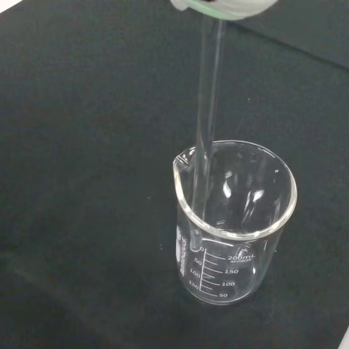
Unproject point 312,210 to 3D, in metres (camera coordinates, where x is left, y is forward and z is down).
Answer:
(-0.110, 0.352, 0.029)

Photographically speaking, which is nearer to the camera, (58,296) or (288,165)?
(58,296)

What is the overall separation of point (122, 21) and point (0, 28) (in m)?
0.131

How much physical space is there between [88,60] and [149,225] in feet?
0.701

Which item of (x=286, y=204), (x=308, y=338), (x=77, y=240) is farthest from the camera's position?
(x=77, y=240)

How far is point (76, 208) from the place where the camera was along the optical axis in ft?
1.148

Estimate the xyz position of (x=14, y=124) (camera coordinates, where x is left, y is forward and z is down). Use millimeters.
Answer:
(143, 406, -45)

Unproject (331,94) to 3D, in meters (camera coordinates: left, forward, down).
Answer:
(-0.155, 0.439, -0.080)

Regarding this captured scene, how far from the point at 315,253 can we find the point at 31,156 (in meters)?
0.244

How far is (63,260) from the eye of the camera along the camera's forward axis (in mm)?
323

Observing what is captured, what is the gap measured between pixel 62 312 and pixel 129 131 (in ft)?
0.561

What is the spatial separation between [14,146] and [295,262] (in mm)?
252

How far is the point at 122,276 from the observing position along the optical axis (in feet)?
1.033

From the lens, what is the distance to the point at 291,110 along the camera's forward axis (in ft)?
1.390

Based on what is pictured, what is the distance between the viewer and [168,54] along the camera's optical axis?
47.4cm

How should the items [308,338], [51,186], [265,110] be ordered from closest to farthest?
[308,338] < [51,186] < [265,110]

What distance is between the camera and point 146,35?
495 millimetres

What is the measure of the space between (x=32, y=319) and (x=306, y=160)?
0.250 meters

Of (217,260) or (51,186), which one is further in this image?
(51,186)

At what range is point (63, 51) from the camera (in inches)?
18.65

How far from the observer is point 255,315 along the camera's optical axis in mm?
298

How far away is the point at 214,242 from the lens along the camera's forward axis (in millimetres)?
237

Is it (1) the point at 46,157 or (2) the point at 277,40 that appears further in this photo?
(2) the point at 277,40
